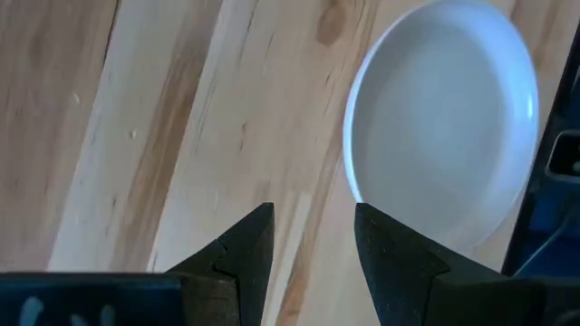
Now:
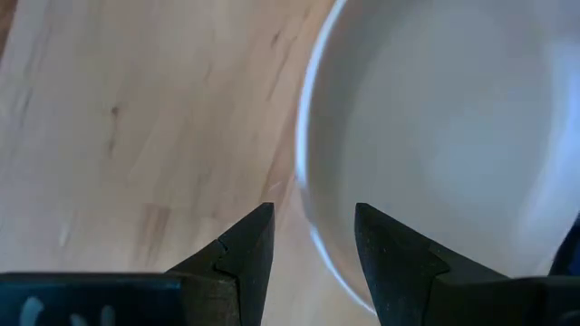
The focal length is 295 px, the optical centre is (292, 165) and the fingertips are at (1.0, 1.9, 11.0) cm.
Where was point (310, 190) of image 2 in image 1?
[354, 175]
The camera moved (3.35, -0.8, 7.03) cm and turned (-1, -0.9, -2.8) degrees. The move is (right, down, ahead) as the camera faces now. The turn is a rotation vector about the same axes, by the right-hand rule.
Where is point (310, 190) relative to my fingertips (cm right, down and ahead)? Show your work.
Match in image 1: (354, 175)
Lens distortion: small
Corrected for the turn = (354, 175) rotated by (1, 0.9, 2.8) degrees = (358, 173)
Disparity in x = 358 - 310 = 48 px
Pixels from centre = 358 - 292 = 66 px
Depth = (focal length * move right - pixels from centre * move ahead) / disparity = (295 * 3.35 - 66 * 7.03) / 48 = (988.25 - 463.98) / 48 = 524.27 / 48 = 10.9 cm
Right of the camera = (x - centre x) * depth / focal length = (310 - 292) * 10.9 / 295 = 0.7 cm
Down from the camera = (y - centre y) * depth / focal length = (190 - 165) * 10.9 / 295 = 0.9 cm
Offset = (right, down, depth) - fingertips = (0.7, 0.9, 10.9) - (1.0, 1.9, 11.0) = (-0.3, -1.0, -0.1) cm
Is that point where the fingertips would close? yes
